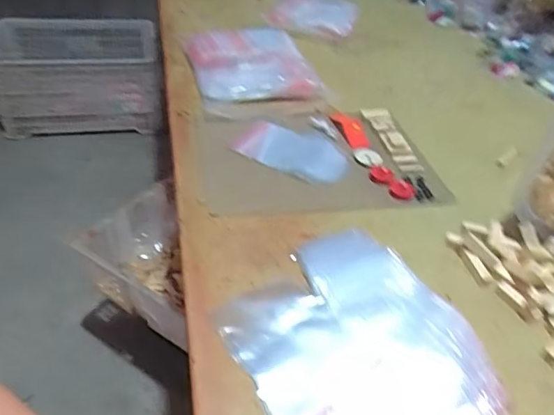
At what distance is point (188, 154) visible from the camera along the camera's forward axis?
56.1cm

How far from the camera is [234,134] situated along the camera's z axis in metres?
0.597

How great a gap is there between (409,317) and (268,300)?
0.120 meters

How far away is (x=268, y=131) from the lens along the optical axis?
60.0 centimetres

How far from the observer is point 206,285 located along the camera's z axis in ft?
1.317

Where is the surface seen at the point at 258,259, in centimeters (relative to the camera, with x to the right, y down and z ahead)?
(-1.8, 5.0, 43.2)

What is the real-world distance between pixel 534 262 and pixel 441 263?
0.085m

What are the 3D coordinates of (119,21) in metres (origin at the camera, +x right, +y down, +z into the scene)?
(-0.850, -1.004, 2.435)

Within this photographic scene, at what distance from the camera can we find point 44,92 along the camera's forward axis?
1870 mm

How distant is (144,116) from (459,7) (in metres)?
1.419

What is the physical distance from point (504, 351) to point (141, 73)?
192.6 centimetres

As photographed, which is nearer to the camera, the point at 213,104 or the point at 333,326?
the point at 333,326

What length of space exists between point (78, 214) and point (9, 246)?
21.1cm

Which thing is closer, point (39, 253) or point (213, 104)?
point (213, 104)

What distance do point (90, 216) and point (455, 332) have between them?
1302 millimetres

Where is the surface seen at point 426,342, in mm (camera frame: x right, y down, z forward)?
(119, 107, 358)

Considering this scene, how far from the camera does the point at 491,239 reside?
46.2 cm

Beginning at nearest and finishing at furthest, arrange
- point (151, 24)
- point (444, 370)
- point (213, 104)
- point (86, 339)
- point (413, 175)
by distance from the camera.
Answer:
point (444, 370) → point (413, 175) → point (213, 104) → point (86, 339) → point (151, 24)

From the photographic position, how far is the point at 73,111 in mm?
1943

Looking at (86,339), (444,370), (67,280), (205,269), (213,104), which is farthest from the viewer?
(67,280)

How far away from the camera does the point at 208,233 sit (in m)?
0.450

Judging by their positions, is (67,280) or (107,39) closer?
(67,280)

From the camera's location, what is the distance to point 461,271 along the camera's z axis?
0.440 meters
